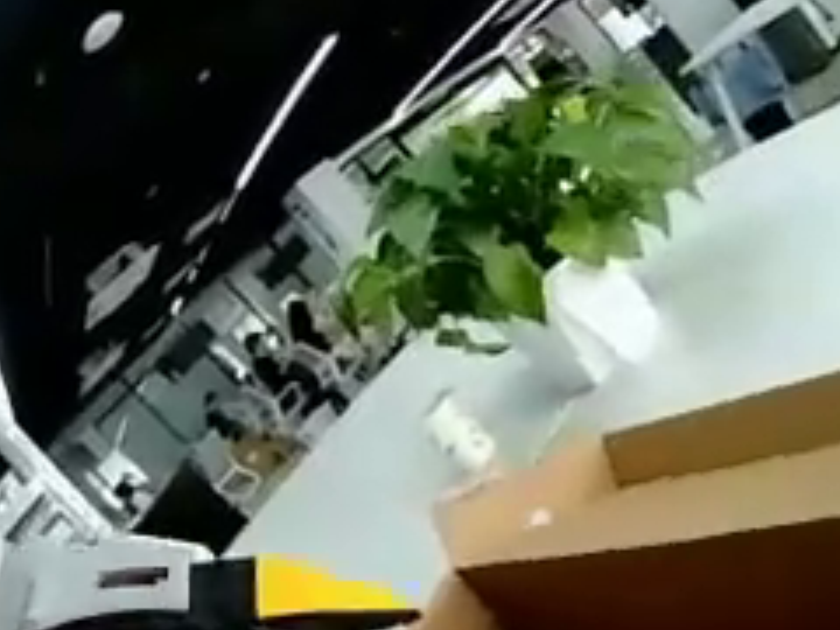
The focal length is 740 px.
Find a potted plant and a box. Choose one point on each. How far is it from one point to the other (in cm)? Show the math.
Potted plant: at (516, 215), depth ≈ 66.0 cm
Box: at (757, 582), depth ≈ 28.0 cm
Difference across the image ≈ 27.2 cm
Depth difference = 66.0 - 28.0 = 38.0 cm
Straight-line distance = √(difference across the image² + depth difference²) = √(27.2² + 38.0²) = 46.7 cm
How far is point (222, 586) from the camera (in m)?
0.183
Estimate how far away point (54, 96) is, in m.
2.782
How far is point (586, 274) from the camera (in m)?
0.715
